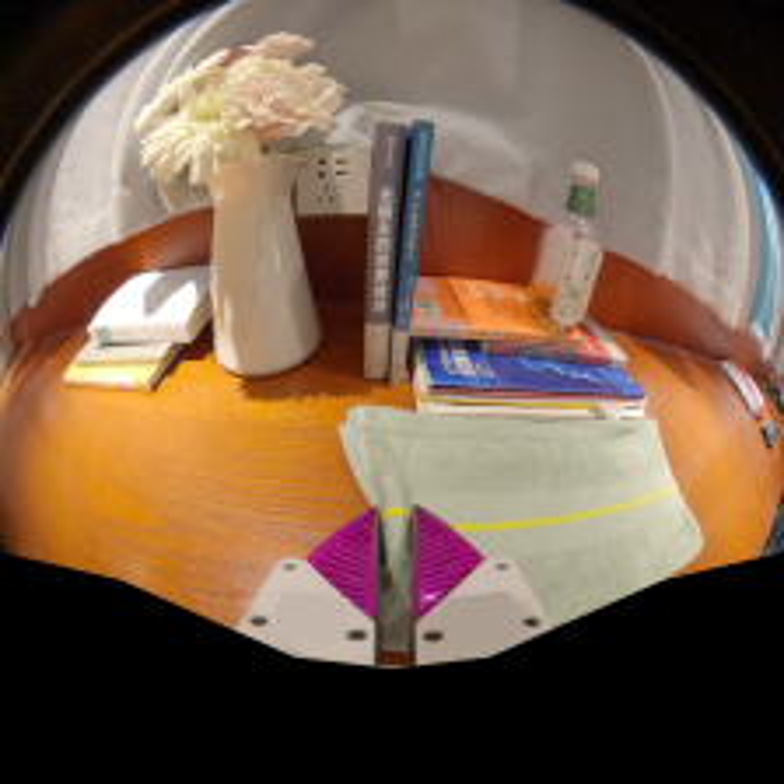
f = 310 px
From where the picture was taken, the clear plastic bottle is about 25.0 cm away.
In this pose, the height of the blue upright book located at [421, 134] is 23.3 cm.
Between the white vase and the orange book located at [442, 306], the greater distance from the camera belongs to the orange book.
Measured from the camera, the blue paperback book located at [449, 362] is 29.7 cm away.
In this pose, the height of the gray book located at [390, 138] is 23.2 cm.
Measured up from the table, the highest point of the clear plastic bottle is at 24.1 cm.
